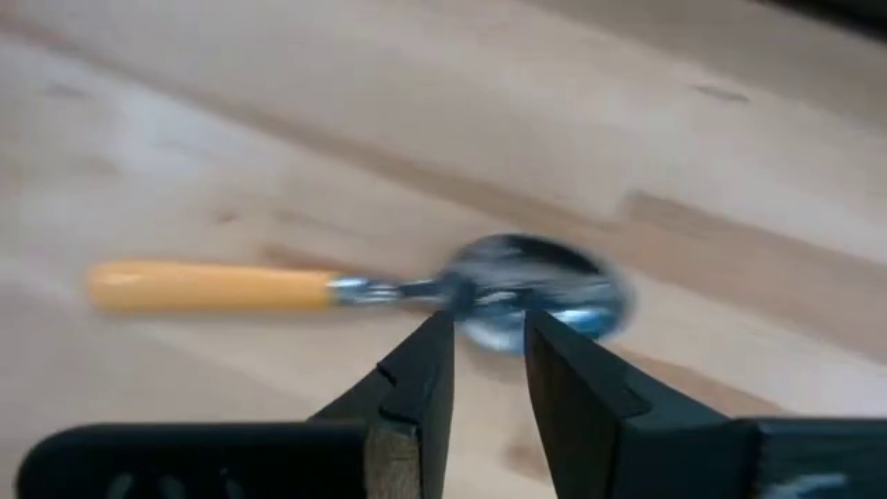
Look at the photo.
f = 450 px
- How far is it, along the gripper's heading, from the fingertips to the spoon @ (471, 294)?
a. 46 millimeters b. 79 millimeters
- a. 46 millimeters
